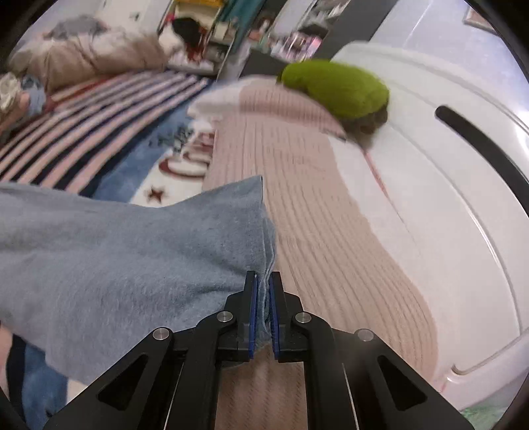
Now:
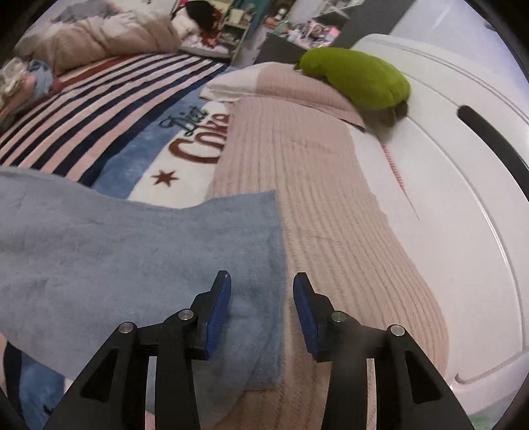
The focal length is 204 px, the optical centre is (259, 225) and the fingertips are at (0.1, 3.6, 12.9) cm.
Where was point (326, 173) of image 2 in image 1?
[307, 182]
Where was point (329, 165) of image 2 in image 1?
[309, 175]
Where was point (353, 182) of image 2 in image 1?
[333, 189]
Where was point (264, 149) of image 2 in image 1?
[247, 163]
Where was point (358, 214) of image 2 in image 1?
[338, 219]
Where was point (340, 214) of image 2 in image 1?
[320, 220]
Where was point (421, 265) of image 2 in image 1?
[404, 264]
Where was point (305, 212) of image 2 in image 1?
[286, 219]
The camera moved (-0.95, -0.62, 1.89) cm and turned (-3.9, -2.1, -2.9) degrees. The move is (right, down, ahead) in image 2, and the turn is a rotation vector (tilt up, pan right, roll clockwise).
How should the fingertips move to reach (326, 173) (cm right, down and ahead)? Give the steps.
Same point in image 1: (307, 182)
Lens distortion: small
Without the rotation = (307, 182) rotated by (3.9, 2.1, 2.9) degrees = (318, 170)
Parallax in x = 318 - 326 = -8 px, too small to triangulate
Depth by eye ≈ 29.4 cm
Right of the camera ≈ 10.3 cm
Down from the camera ≈ -8.0 cm
Offset = (right, down, depth) - fingertips = (10.3, -8.0, 29.4) - (0.1, 3.6, 12.9) = (10.2, -11.6, 16.5) cm
Is that point where the fingertips would close? no
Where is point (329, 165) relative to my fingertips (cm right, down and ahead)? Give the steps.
Same point in image 1: (309, 175)
Lens distortion: small
Without the rotation = (309, 175) rotated by (3.9, 2.1, 2.9) degrees = (321, 162)
Parallax in x = 321 - 329 = -8 px, too small to triangulate
Depth by eye ≈ 31.0 cm
Right of the camera ≈ 11.4 cm
Down from the camera ≈ -9.9 cm
Offset = (right, down, depth) - fingertips = (11.4, -9.9, 31.0) - (0.1, 3.6, 12.9) = (11.3, -13.5, 18.1) cm
Is that point where the fingertips would close? no
